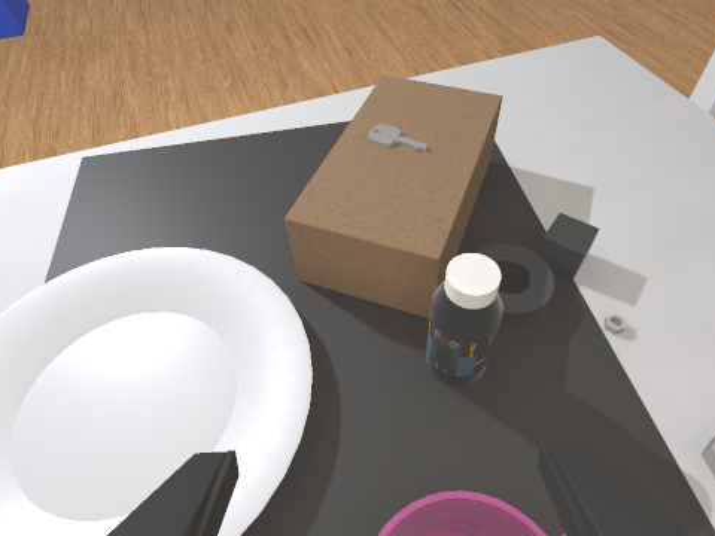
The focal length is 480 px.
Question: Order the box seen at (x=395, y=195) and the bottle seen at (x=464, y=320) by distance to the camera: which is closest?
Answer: bottle

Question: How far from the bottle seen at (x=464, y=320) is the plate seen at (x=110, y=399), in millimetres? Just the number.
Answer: 242

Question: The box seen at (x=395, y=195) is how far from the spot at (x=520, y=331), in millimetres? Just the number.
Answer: 135

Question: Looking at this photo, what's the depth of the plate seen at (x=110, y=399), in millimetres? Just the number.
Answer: 334

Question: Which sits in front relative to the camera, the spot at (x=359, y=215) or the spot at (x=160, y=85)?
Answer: spot at (x=359, y=215)

